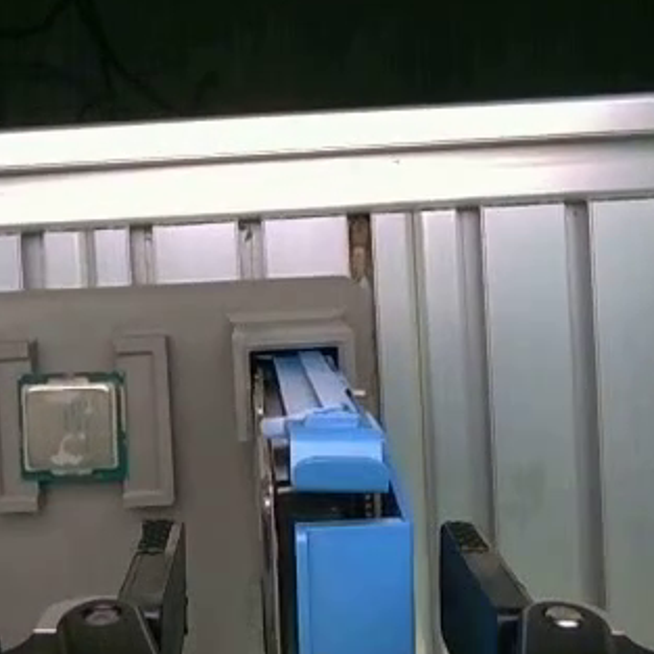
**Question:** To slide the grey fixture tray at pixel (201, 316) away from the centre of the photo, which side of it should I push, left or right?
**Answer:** Right

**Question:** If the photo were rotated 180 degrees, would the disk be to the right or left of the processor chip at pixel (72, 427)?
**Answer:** Left

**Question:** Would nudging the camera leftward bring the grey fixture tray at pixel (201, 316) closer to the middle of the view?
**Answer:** Yes

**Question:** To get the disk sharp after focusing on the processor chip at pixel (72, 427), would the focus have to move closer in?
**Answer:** Yes

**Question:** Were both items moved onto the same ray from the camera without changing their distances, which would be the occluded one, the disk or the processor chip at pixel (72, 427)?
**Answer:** The processor chip

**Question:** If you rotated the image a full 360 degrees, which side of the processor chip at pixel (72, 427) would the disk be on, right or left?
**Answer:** Right

